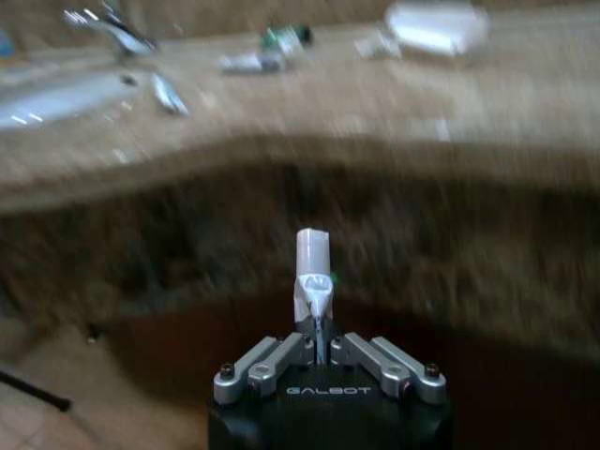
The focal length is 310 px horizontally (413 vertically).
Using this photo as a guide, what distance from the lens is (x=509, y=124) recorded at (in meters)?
0.26
